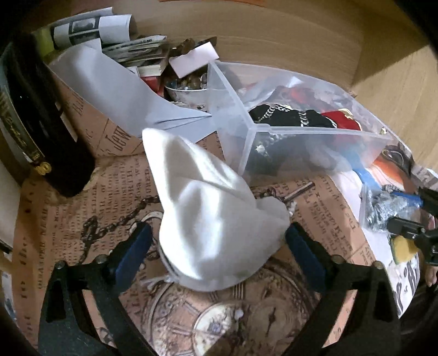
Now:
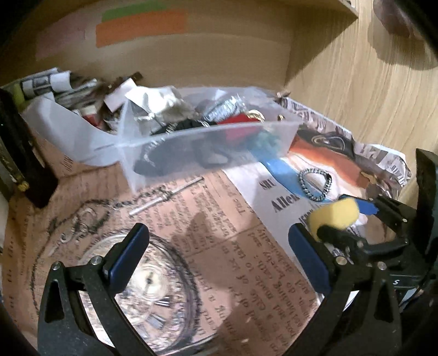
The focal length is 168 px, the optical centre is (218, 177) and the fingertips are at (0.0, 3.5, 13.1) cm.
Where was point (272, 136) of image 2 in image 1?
[367, 147]
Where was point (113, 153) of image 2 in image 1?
[183, 132]
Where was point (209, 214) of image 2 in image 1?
[327, 229]
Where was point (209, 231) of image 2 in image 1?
[330, 250]
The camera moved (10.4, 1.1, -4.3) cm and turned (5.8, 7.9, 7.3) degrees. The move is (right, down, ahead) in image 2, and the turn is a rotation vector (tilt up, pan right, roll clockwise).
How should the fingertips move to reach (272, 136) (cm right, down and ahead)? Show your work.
Match in image 1: (367, 147)
Lens distortion: too large to triangulate
Estimated depth ≈ 22.6 cm
Right of the camera ≈ 7.7 cm
Down from the camera ≈ -5.7 cm
From the fingertips = (right, down, depth) - fingertips = (7.7, -5.7, 22.6) - (0.0, 3.5, 13.1) = (7.7, -9.2, 9.5) cm
If I closed now, would that point be between the fingertips? no
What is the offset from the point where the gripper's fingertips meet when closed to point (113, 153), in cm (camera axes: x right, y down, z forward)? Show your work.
Match in image 1: (183, 132)
Lens distortion: too large to triangulate
Estimated depth ≈ 24.4 cm
Right of the camera ≈ -18.1 cm
Down from the camera ≈ -4.0 cm
From the fingertips = (right, down, depth) - fingertips = (-18.1, -4.0, 24.4) - (0.0, 3.5, 13.1) = (-18.1, -7.5, 11.3) cm
If I closed now, would that point be between the fingertips? no
